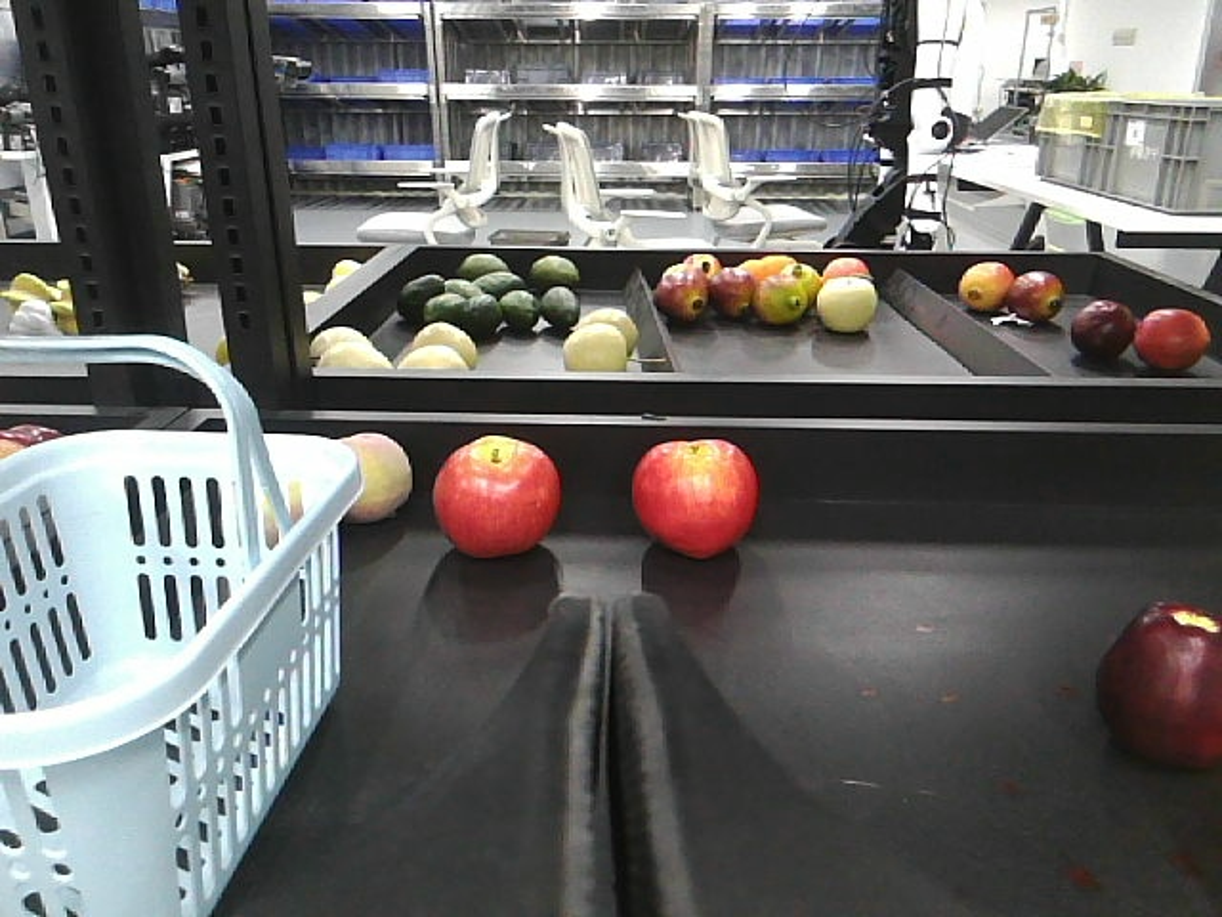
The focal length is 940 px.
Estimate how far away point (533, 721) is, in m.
0.085
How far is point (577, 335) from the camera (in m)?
1.067
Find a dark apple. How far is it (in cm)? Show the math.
Pixel: (1163, 682)
Endpoints: (1158, 602), (1158, 765)
Size in pixels = 765 − 602 = 163 px
Real size ≈ 8.4 cm
Distance from the camera = focal length × real size ÷ size in pixels = 940 × 8.4 ÷ 163 = 48.4 cm
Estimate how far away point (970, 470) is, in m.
0.820
